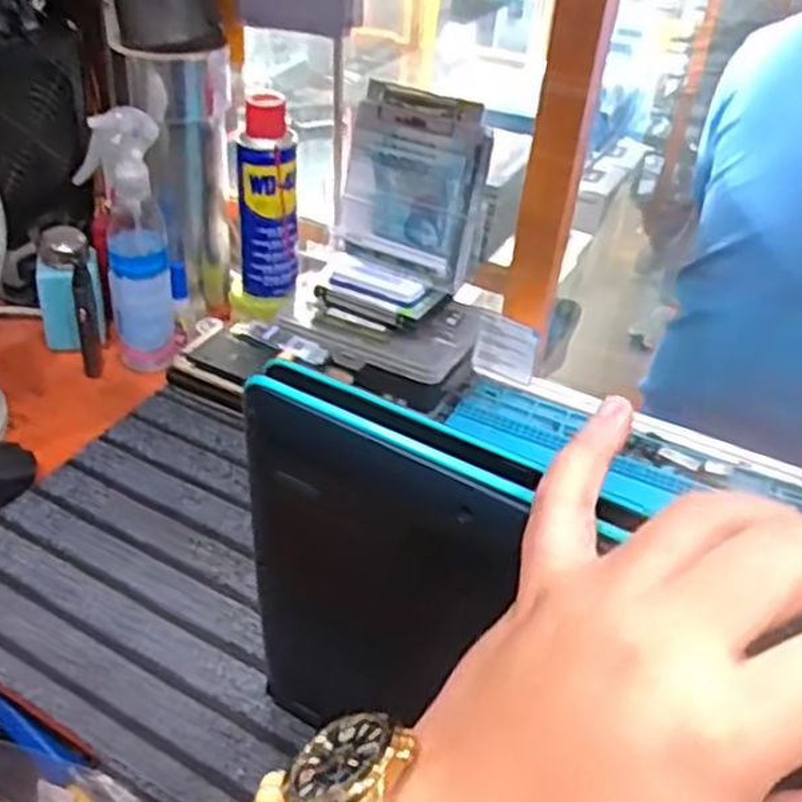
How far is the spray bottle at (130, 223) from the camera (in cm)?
72.2
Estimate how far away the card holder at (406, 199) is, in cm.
67.5
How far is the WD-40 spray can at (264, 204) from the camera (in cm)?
73.8
